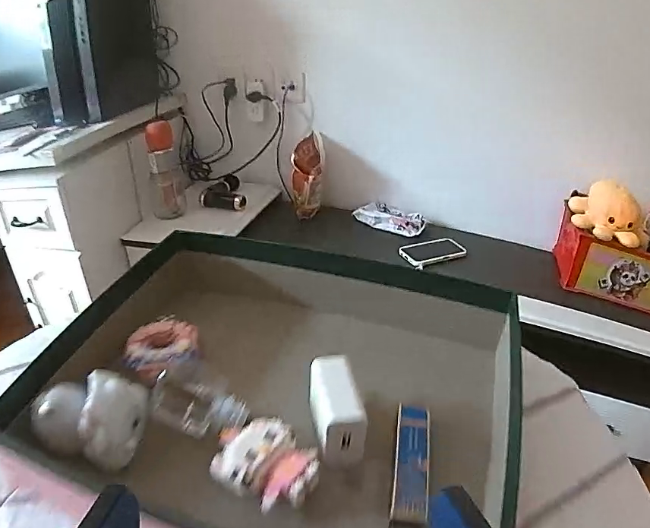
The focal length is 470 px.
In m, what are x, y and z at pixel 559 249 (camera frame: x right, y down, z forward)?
(0.622, -0.067, 1.146)

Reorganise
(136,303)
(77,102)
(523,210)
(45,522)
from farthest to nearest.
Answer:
(523,210) > (77,102) > (136,303) > (45,522)

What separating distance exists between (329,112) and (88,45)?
25.34 inches

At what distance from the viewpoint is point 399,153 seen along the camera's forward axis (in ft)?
4.075

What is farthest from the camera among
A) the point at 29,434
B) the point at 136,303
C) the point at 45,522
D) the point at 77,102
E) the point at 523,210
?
the point at 523,210

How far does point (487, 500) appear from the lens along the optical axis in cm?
22.3

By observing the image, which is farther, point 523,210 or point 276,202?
point 276,202

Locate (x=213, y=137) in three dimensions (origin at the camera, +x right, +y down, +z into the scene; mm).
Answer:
(-318, -386, 1342)

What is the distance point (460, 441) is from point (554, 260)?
1062 mm

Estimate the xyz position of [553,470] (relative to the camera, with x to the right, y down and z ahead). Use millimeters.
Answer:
(148, 120, 249)

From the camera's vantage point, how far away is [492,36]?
102.4 cm

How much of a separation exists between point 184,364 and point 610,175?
121.9cm

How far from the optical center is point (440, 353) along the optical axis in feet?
1.122

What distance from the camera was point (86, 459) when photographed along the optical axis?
23.1cm

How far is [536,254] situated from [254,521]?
1.164 metres

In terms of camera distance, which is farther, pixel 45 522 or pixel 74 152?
pixel 74 152

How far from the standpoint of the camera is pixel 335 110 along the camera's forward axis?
4.050ft

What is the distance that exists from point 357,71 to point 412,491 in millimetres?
1133

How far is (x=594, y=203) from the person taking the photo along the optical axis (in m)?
0.974

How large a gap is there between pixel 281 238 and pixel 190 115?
0.508 metres

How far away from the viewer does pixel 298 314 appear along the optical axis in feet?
1.231

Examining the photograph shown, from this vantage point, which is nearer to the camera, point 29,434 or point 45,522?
point 45,522

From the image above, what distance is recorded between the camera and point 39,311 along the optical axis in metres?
1.147
